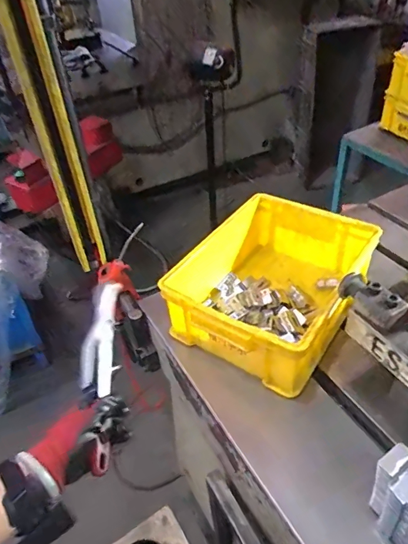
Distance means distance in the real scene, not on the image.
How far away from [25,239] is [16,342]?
1.460 ft

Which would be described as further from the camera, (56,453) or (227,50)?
(227,50)

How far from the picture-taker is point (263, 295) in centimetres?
79.4

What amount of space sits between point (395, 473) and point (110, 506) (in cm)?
142.6

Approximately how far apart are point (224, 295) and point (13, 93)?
219.6cm

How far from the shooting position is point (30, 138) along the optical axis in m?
2.48

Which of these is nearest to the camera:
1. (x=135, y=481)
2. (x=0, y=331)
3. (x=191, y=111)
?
(x=135, y=481)

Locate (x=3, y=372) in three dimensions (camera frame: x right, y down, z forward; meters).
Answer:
(-0.851, 0.426, 1.806)

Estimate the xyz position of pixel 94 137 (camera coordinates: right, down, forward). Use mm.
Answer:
(-526, -648, 2048)

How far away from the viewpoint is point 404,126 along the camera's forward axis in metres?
1.50

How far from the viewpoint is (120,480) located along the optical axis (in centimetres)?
159.7

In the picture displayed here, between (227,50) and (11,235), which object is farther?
(227,50)

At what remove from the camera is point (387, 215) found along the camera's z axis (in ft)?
3.29

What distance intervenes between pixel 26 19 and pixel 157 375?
125.7 cm

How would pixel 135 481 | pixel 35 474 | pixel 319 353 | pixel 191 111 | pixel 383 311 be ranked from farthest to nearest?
pixel 191 111
pixel 135 481
pixel 319 353
pixel 383 311
pixel 35 474

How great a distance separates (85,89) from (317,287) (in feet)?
6.94

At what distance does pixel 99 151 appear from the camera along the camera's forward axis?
7.051ft

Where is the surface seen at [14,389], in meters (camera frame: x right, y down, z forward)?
(-0.833, 0.518, 1.866)

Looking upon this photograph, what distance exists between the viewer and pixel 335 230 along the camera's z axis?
819 millimetres

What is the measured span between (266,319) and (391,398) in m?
0.23

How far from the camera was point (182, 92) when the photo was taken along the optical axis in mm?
2488

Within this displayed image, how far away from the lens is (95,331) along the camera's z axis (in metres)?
0.60
